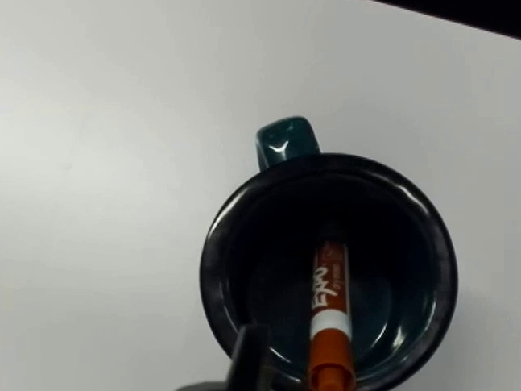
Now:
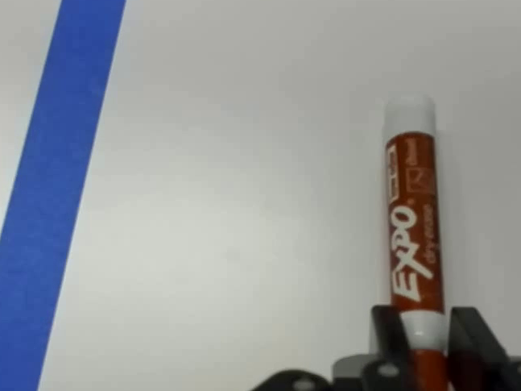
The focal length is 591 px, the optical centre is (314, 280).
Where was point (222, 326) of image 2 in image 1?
out of view
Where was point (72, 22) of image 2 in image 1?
out of view
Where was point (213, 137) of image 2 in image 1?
out of view
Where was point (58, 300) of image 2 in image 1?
out of view
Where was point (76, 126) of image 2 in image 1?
out of view
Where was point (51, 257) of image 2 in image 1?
out of view
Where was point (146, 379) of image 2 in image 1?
out of view
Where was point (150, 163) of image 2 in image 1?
out of view
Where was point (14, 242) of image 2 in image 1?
out of view
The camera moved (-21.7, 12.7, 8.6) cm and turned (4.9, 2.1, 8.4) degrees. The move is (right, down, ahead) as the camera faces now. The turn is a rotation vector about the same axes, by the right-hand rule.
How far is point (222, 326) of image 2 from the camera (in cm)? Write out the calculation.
Match in image 1: out of view, so can't triangulate
Depth by eye: about 19.8 cm
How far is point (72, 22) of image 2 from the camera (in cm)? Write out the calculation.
Match in image 1: out of view, so can't triangulate
Depth by eye: about 22.4 cm
